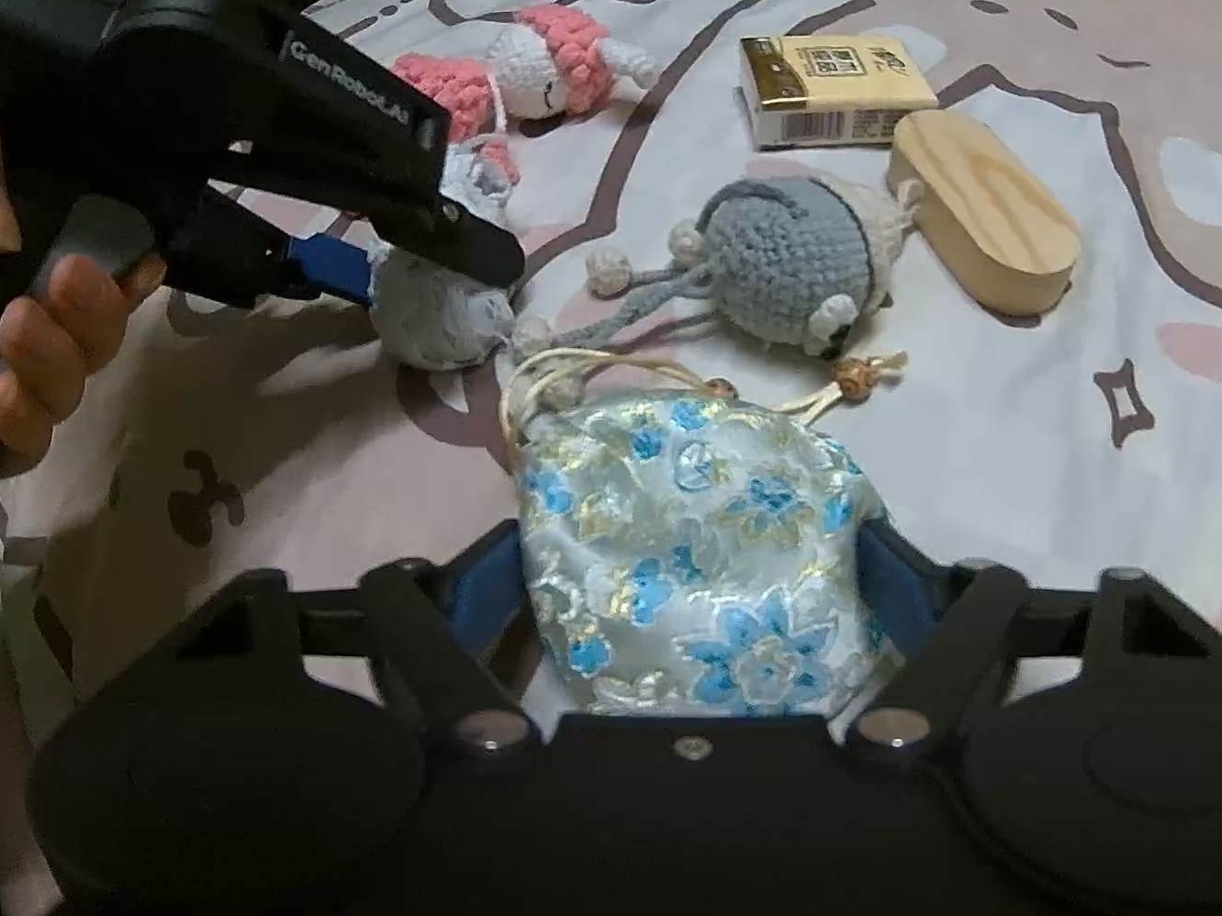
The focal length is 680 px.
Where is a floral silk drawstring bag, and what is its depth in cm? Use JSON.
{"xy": [693, 542], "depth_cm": 12.2}
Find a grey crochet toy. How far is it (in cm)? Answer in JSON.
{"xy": [785, 269], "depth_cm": 18.0}
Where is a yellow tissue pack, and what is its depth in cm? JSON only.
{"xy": [830, 90], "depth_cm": 25.0}
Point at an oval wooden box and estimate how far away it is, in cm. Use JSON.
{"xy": [981, 209], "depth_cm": 21.5}
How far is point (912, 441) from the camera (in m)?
0.184
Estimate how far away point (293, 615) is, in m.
0.069
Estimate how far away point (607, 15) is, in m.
0.349
